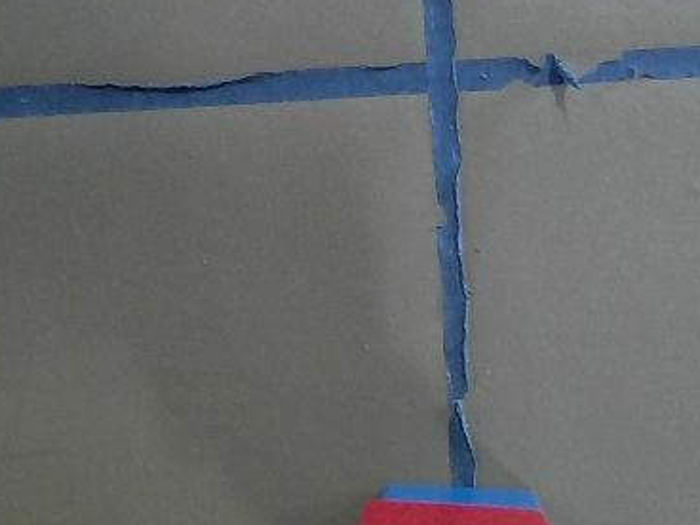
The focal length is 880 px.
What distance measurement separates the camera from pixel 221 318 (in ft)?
0.961

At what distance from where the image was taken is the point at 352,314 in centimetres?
28.9

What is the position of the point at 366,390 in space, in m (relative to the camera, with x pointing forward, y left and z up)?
(0.288, -0.005, -0.042)

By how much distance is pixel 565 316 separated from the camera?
0.927 ft

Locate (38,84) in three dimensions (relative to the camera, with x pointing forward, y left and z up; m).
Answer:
(0.299, 0.100, 0.057)

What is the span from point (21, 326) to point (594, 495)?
196 mm

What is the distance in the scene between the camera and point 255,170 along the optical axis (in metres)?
0.293

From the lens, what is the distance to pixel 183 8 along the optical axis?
0.970 feet

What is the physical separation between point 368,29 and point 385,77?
1.6 cm

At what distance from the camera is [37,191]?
29.9 centimetres

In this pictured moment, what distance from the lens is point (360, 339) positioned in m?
0.289

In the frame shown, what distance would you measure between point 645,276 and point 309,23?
13.6 cm

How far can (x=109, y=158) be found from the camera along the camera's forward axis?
0.975ft

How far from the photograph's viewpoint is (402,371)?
0.287 m

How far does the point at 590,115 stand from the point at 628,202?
0.101 feet

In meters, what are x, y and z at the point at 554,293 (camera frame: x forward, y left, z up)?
(0.283, -0.067, -0.010)

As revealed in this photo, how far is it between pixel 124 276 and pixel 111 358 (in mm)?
27

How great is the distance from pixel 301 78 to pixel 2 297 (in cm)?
12.1
